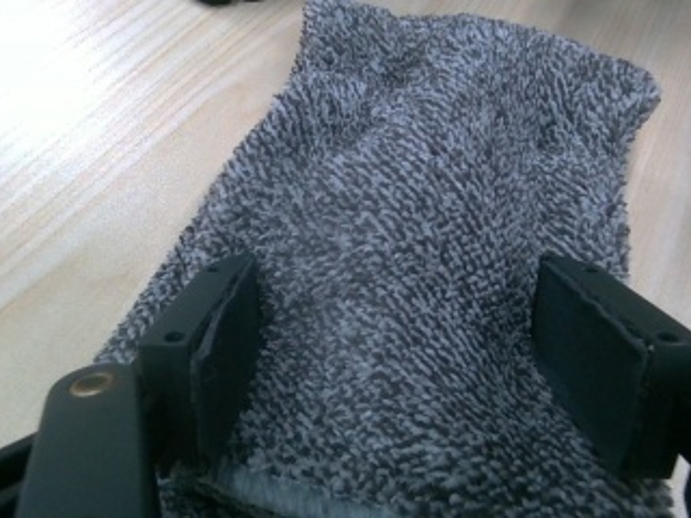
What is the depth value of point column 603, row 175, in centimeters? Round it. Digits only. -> 11
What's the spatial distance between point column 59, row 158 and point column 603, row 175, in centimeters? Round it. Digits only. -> 15
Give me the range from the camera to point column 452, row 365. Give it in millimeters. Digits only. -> 84
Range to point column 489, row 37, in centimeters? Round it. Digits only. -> 14
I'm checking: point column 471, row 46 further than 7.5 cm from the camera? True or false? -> true
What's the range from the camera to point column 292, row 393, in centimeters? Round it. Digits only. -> 8
